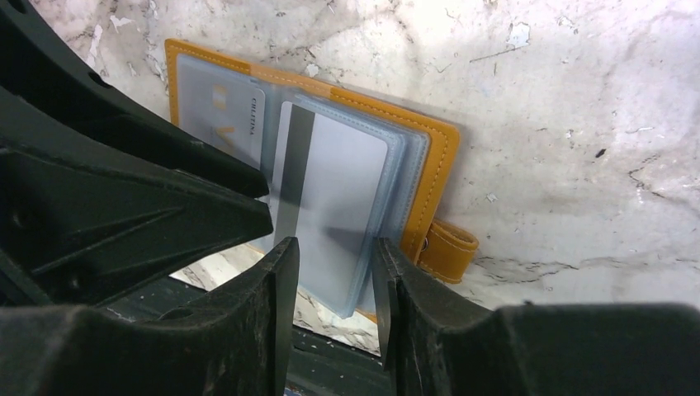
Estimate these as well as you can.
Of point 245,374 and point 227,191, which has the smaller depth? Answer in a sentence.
Point 245,374 is in front.
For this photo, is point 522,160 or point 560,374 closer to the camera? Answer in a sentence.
It's point 560,374.
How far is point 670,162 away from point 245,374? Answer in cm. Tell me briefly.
About 13.8 cm.
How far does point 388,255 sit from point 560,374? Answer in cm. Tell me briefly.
Estimated: 9.0 cm.
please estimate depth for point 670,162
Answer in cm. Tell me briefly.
Close to 11.2 cm.
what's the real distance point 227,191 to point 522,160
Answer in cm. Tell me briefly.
About 11.2 cm, straight-line.
